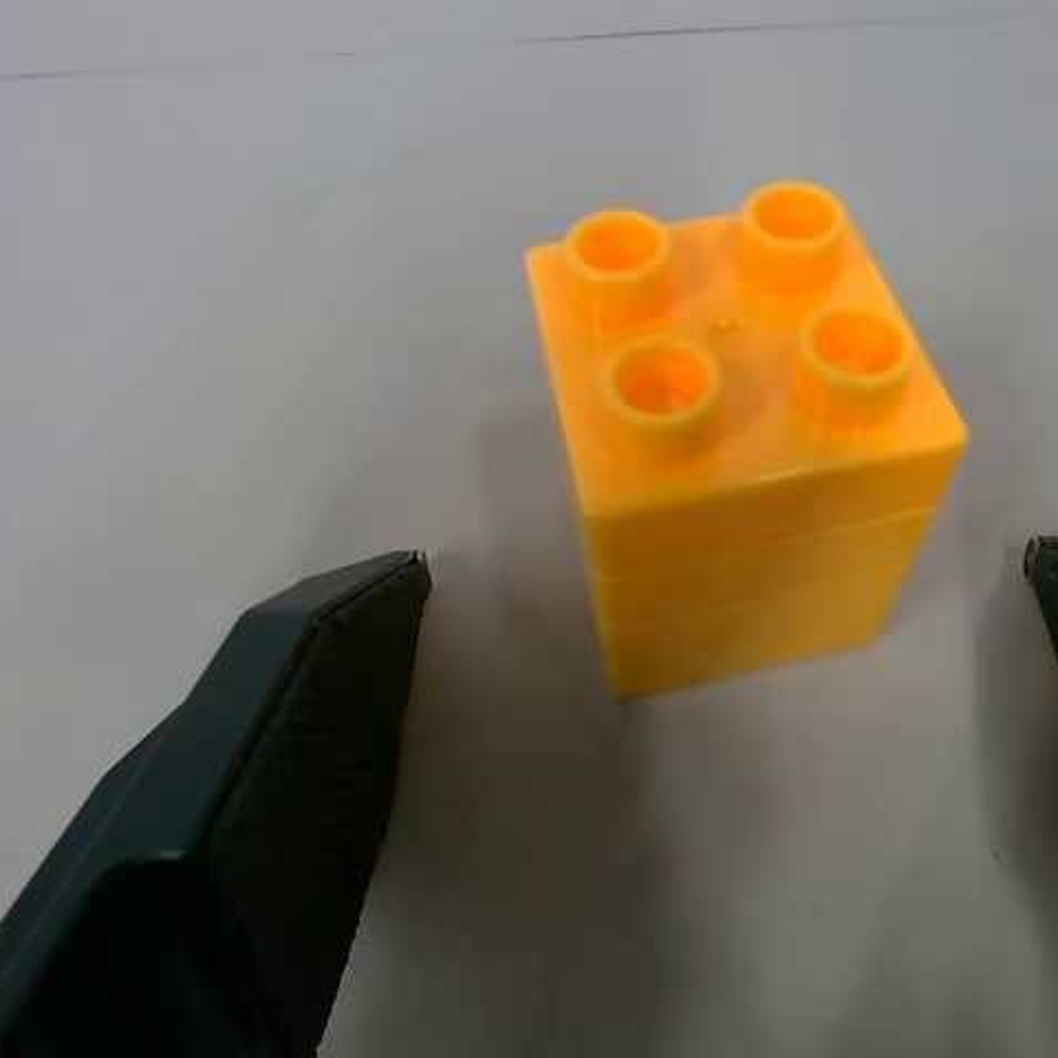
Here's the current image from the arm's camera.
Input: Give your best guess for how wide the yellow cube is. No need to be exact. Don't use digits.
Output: three centimetres
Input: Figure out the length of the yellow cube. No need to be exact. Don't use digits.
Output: five centimetres
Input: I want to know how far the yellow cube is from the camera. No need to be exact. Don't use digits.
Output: seven centimetres
